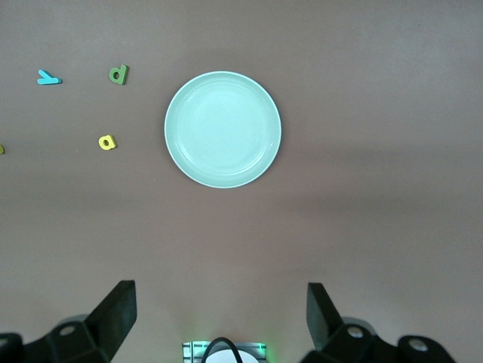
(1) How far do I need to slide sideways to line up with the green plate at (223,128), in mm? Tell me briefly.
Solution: Close to 20 millimetres to the left.
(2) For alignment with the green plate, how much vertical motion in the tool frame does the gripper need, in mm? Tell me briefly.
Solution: Just 114 millimetres up.
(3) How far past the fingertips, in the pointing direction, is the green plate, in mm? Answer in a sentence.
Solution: The green plate is 367 millimetres ahead.
